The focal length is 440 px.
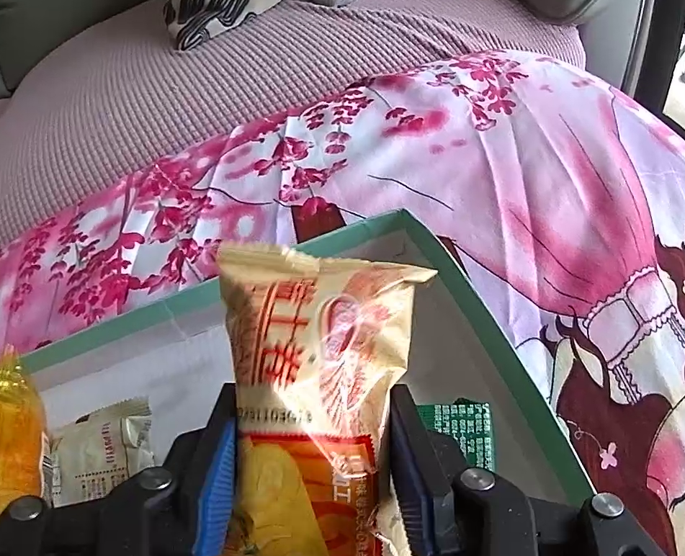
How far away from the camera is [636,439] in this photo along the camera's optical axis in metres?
0.149

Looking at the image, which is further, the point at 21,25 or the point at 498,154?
the point at 21,25

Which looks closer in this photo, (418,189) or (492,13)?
(418,189)

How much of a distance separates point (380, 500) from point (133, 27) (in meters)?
0.644

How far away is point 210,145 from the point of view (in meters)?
0.306

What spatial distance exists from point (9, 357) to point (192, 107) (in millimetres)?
252

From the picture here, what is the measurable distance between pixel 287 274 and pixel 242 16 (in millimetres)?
397

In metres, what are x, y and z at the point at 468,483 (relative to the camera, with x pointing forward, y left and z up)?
(0.078, -0.025, -0.040)

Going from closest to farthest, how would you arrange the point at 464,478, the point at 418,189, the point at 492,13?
1. the point at 464,478
2. the point at 418,189
3. the point at 492,13

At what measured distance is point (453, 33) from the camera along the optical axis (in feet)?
1.263

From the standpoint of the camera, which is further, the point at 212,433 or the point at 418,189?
the point at 418,189

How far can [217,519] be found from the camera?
0.256ft

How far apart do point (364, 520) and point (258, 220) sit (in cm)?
19.0

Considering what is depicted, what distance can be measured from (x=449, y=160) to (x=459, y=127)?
35 mm

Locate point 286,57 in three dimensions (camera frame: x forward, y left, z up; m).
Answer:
(0.364, 0.048, 0.200)

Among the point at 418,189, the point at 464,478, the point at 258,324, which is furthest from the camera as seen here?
the point at 418,189

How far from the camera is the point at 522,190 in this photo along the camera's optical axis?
0.238 m

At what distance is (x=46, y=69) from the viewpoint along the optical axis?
53.5 cm

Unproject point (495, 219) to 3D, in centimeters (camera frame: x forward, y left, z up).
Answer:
(22.9, -8.3, 3.2)

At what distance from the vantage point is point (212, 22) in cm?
38.5

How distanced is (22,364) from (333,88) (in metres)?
0.302

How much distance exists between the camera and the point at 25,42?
593 millimetres

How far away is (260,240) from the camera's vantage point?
0.795ft
